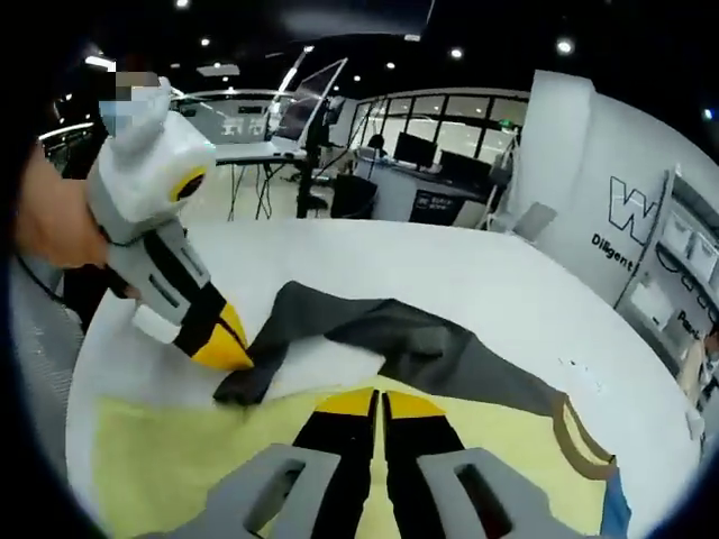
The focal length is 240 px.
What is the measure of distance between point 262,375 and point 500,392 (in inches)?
8.23

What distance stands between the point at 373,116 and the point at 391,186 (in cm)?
426.4

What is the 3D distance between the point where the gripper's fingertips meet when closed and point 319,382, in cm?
7.3

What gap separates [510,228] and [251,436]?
239.8 cm

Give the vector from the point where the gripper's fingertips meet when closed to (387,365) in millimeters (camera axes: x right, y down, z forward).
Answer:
(1, 18, 69)

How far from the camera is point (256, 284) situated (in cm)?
25.4

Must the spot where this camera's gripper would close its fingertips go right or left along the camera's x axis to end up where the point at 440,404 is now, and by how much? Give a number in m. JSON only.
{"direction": "right", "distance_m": 0.044}

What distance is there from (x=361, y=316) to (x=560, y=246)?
249.6cm

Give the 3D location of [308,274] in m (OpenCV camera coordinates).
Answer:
(-0.081, -0.008, 0.296)

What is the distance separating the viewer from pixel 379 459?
12.2cm

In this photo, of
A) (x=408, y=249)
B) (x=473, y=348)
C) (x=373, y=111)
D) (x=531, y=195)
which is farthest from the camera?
(x=373, y=111)

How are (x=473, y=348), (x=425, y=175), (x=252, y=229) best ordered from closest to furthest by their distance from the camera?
1. (x=473, y=348)
2. (x=252, y=229)
3. (x=425, y=175)

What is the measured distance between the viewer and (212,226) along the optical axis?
0.357 m

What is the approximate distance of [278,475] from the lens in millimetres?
44

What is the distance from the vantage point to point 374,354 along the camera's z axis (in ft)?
0.690

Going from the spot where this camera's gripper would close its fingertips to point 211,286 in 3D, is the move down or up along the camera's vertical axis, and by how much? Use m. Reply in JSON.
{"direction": "up", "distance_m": 0.051}

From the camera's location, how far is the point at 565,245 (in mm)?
1766

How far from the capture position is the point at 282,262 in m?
0.307

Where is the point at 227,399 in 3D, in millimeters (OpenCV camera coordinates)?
(-105, 86, 134)

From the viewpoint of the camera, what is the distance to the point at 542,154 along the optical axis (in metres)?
1.608

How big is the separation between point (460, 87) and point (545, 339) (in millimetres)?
4280

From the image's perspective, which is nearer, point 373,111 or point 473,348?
point 473,348

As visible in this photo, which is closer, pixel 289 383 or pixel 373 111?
pixel 289 383

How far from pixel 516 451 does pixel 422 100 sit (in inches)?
202.47

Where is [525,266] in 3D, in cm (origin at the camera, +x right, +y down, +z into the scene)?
(40.5, -3.7, 53.8)

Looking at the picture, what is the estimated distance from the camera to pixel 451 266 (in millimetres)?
412

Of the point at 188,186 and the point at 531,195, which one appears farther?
the point at 531,195
